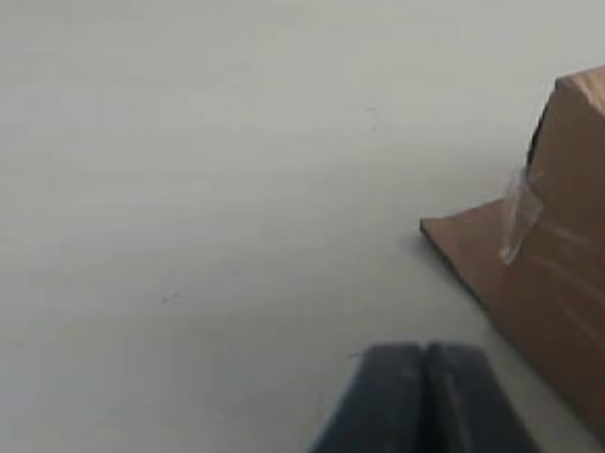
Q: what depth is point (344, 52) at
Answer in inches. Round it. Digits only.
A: 20
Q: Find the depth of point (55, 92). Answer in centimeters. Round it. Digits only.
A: 47
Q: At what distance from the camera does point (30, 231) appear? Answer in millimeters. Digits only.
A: 400
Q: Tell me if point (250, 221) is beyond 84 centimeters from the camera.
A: no
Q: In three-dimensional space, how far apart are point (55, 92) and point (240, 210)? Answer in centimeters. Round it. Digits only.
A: 12
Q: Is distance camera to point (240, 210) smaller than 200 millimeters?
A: no
